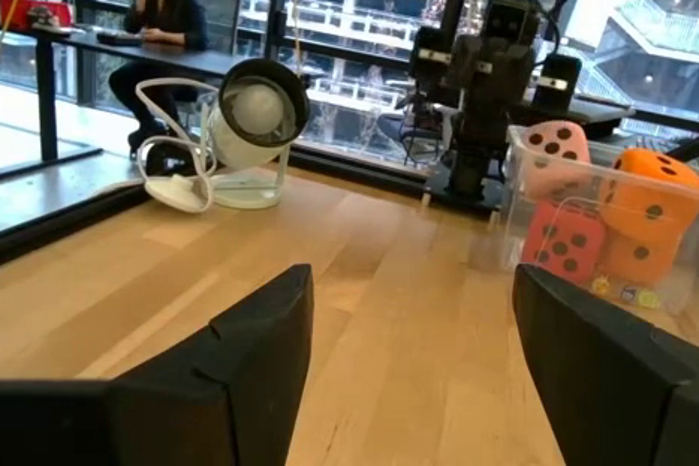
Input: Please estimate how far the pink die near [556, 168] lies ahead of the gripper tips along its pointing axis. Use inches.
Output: 14 in
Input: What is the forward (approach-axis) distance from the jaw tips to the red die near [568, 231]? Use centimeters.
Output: 36 cm
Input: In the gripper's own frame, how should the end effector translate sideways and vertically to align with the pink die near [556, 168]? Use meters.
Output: 0.18 m right, 0.08 m down
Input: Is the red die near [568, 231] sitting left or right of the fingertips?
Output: right
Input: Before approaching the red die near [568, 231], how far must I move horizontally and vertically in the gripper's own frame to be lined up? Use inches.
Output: 8 in right, 6 in down
